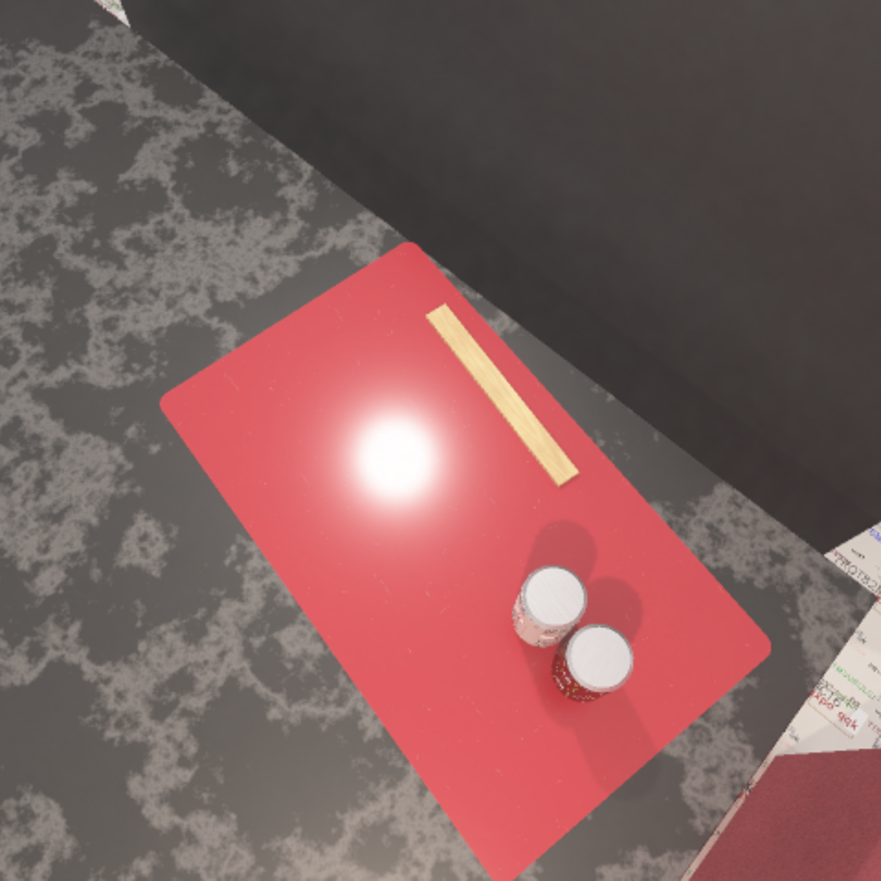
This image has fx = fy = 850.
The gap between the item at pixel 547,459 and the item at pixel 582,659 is 0.183 meters.
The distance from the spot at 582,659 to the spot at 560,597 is 0.064 meters.
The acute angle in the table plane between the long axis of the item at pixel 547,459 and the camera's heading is 36 deg.
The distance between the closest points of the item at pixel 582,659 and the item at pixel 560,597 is 0.007 meters.
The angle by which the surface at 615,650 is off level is 1 deg.
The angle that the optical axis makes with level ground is 68 deg.
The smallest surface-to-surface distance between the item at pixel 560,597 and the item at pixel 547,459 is 0.126 meters.
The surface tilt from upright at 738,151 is 0 deg.
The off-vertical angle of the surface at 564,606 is 90 deg.
